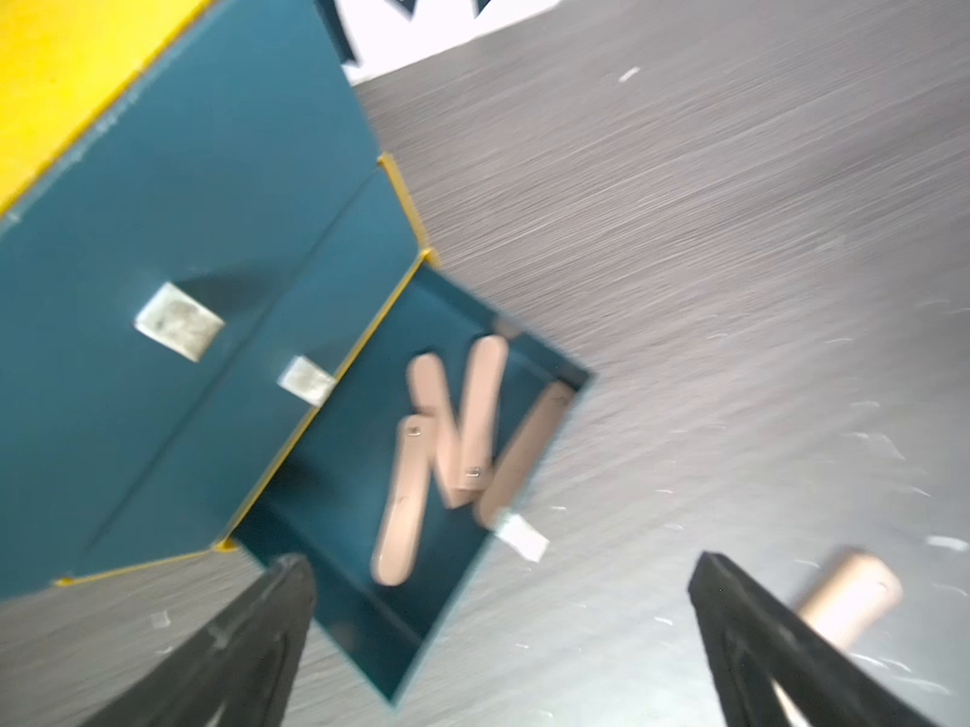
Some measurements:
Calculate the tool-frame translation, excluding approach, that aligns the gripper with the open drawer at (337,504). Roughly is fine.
The gripper should go 0.11 m left and 0.13 m down.
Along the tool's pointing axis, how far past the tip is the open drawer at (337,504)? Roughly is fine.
Looks like 0.14 m.
